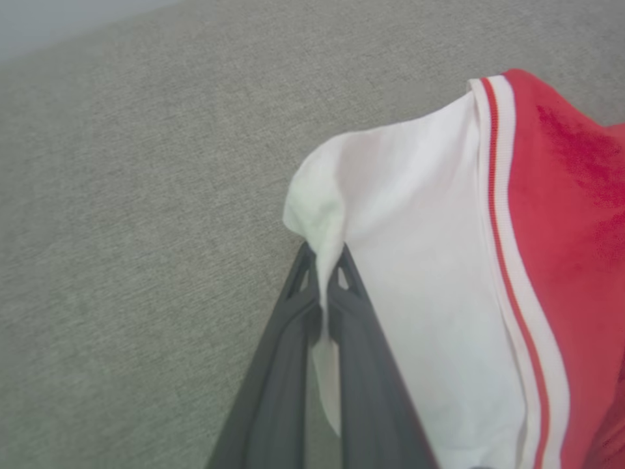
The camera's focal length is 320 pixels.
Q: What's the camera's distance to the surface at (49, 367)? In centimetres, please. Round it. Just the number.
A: 15
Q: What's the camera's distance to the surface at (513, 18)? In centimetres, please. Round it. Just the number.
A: 22
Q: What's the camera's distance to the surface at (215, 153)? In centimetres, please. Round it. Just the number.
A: 18
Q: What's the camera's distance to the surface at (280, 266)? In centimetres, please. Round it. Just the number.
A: 15
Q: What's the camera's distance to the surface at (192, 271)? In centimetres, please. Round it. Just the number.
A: 16
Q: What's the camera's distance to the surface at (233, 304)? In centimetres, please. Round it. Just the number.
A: 15
